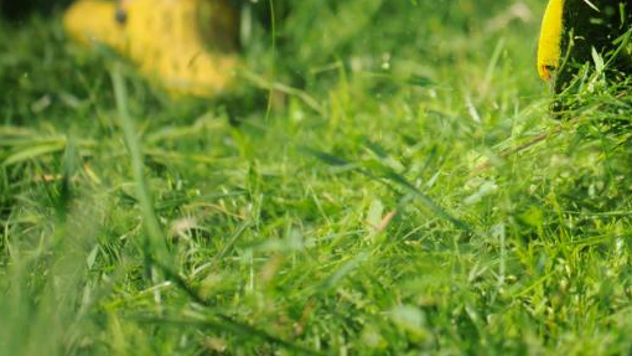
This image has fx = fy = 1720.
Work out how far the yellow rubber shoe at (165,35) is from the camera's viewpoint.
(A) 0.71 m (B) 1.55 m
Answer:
B
